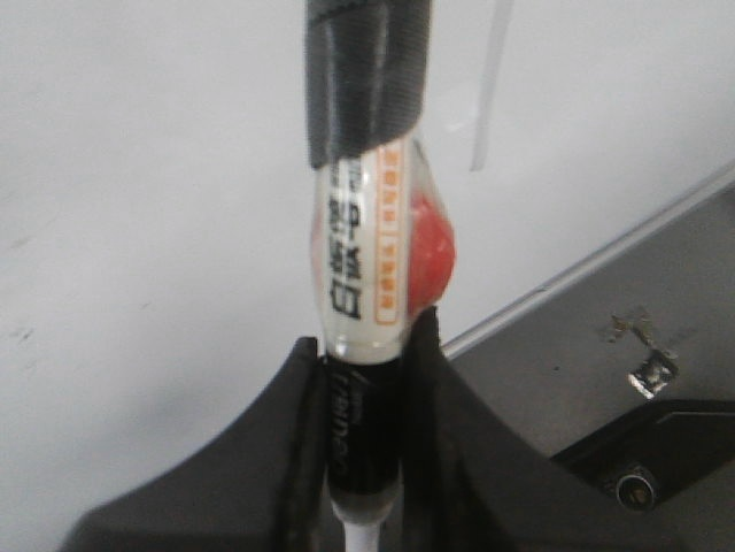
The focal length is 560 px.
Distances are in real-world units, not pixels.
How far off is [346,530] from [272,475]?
0.05 meters

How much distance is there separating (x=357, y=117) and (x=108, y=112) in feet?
0.58

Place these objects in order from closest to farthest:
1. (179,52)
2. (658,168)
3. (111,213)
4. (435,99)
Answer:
1. (179,52)
2. (111,213)
3. (435,99)
4. (658,168)

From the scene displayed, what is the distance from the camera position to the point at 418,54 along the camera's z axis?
8.1 centimetres

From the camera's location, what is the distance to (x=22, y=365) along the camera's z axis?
0.27 metres

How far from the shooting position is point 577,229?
14.13 inches

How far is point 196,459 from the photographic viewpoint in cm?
7.4

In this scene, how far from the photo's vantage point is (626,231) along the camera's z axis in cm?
37.6

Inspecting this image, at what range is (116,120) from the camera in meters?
0.23

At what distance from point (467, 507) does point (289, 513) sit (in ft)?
0.07

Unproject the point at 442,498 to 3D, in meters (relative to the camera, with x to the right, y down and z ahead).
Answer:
(0.009, 0.032, 0.072)

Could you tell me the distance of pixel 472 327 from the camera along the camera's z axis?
0.38 m

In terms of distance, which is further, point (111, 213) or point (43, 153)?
point (111, 213)

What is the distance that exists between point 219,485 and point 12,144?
7.99 inches

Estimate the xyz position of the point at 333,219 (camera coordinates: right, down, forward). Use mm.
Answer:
(-5, -5, 88)

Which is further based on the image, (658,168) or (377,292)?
(658,168)

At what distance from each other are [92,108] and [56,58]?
2.1cm

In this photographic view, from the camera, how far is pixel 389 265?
0.09 meters

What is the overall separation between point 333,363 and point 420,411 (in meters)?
0.02

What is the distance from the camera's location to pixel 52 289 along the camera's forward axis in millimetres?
256

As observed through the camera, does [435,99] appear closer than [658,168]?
Yes

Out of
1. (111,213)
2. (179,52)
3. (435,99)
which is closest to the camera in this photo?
(179,52)

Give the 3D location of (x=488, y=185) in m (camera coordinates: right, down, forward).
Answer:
(0.067, -0.036, 0.314)
